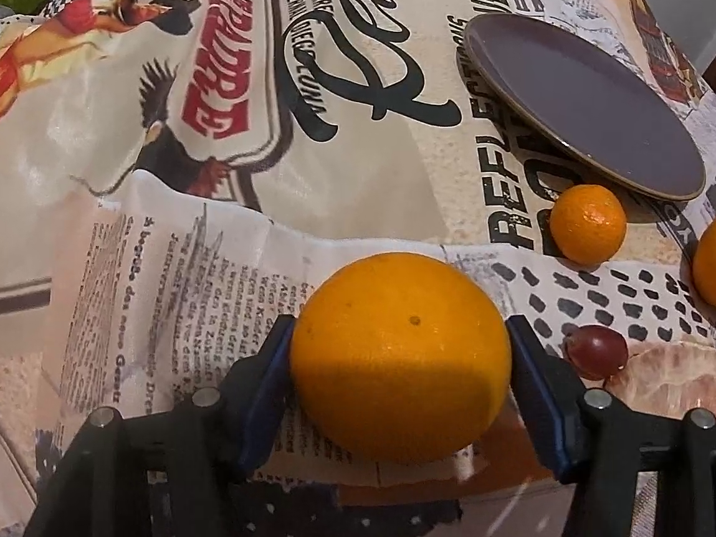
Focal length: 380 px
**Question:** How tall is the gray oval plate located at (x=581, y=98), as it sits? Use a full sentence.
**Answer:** As it sits, the gray oval plate located at (x=581, y=98) is 1.9 cm tall.

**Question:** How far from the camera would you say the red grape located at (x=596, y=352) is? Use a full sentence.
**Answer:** Judging by eye, the red grape located at (x=596, y=352) is 13.0 cm from the camera.

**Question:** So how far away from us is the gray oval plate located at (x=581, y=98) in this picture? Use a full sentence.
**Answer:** The scene depth at the gray oval plate located at (x=581, y=98) is 24.1 cm.

